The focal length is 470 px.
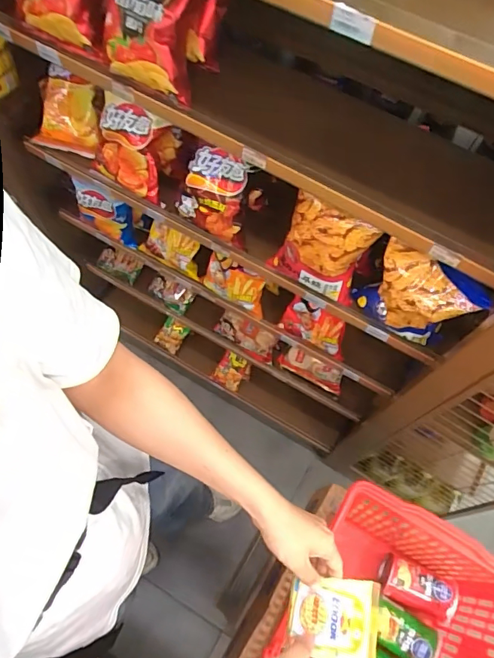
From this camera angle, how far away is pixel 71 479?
0.416m

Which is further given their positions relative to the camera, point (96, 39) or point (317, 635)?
point (96, 39)

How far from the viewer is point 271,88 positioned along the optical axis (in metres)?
0.819

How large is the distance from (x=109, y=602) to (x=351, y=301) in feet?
1.946

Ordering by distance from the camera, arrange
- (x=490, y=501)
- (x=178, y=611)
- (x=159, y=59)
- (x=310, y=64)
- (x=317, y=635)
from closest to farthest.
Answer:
(x=317, y=635), (x=159, y=59), (x=310, y=64), (x=490, y=501), (x=178, y=611)

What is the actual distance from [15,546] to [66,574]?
0.140m

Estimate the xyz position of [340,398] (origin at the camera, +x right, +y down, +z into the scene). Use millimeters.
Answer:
(254, 189, 1276)

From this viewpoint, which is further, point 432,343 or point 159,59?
point 432,343

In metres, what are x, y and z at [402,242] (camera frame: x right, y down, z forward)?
(0.228, -0.127, 0.690)

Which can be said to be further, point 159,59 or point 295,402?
point 295,402

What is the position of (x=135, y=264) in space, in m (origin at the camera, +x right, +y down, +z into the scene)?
(-0.324, -0.187, 1.366)

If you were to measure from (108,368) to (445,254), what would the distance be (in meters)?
0.479

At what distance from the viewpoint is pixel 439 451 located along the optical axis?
96.8 centimetres

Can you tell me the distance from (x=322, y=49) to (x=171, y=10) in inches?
10.33

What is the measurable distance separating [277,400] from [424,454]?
57.9cm

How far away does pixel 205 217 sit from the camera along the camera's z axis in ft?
2.814

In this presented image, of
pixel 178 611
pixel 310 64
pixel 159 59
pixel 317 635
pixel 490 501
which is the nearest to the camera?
pixel 317 635

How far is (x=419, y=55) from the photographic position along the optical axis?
491 millimetres

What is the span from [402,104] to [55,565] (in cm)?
86.7

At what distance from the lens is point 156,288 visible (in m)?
1.351

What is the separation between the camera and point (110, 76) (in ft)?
2.429

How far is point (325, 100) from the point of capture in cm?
80.2

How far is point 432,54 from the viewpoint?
0.484 metres
